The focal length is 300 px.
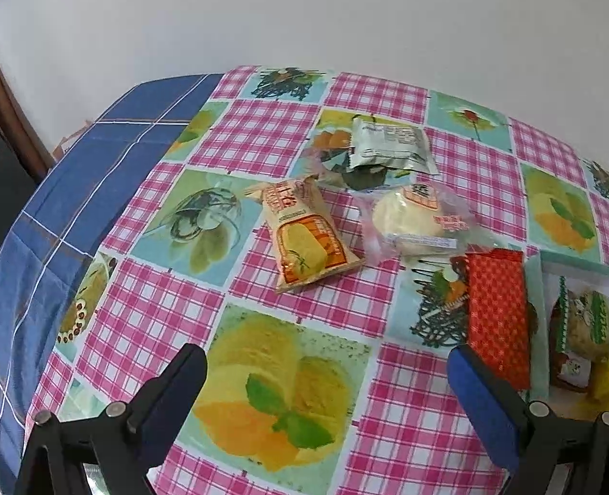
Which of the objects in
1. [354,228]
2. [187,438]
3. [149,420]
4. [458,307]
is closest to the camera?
[149,420]

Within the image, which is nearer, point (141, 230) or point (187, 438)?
point (187, 438)

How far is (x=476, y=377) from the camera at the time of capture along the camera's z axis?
78mm

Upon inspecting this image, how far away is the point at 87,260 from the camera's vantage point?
0.253 metres

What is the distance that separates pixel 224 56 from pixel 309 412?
1.647 feet

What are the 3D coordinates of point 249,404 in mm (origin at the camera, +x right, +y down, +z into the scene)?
(-39, 104, 177)

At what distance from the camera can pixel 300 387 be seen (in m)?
0.181

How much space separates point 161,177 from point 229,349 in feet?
0.702

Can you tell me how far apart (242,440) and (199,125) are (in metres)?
0.350

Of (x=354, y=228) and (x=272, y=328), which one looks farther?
(x=354, y=228)

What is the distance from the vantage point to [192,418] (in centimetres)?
17.1

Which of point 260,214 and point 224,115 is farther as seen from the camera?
point 224,115

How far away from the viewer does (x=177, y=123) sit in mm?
366

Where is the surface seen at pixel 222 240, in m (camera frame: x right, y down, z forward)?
(-0.071, -0.007, 0.250)

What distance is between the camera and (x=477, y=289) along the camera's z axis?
0.637 feet

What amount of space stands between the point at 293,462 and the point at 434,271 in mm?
175

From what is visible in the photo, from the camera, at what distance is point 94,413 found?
17.0cm

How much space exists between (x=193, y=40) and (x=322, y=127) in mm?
315

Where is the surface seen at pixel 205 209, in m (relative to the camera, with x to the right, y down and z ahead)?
(-0.095, -0.036, 0.270)

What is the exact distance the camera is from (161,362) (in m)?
0.194

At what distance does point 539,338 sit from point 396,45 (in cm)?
36.3

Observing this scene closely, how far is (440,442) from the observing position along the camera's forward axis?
149 mm

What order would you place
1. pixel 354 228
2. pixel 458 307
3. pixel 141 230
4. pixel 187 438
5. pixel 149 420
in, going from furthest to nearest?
pixel 141 230 → pixel 354 228 → pixel 458 307 → pixel 187 438 → pixel 149 420
